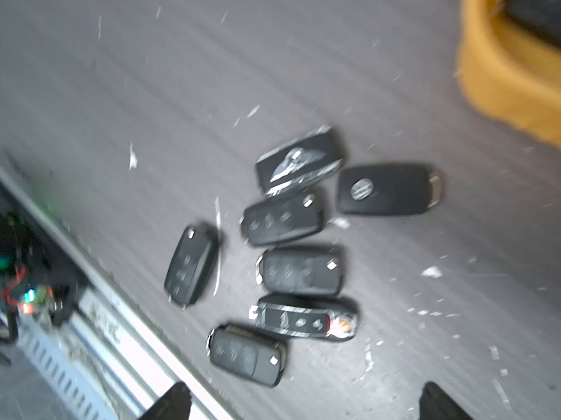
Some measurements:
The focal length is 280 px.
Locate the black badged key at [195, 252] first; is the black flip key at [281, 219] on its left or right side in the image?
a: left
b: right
b
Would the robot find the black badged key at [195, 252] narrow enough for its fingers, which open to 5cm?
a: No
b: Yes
b
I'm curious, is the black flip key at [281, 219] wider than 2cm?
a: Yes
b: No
a
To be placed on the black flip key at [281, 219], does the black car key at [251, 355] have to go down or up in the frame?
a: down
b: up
b
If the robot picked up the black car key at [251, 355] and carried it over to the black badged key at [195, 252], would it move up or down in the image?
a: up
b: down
a
